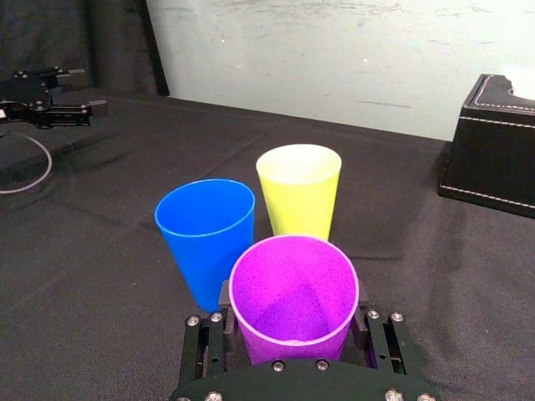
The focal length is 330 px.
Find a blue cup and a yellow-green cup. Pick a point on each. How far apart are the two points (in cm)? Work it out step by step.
Blue cup: pixel (206, 235), depth ~ 18.3 cm
Yellow-green cup: pixel (298, 190), depth ~ 22.4 cm
Gap in the image plane ~ 6.0 cm
Depth gap = 22.4 - 18.3 = 4.1 cm
Total distance = sqrt(gap in the image plane**2 + depth gap**2) = sqrt(6.0**2 + 4.1**2) = 7.3 cm
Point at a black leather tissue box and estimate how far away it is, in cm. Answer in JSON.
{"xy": [493, 146], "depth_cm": 29.0}
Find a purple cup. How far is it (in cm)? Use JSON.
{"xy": [292, 292], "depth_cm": 19.2}
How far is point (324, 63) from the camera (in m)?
0.756
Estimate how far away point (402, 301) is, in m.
0.237
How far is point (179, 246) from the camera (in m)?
0.192
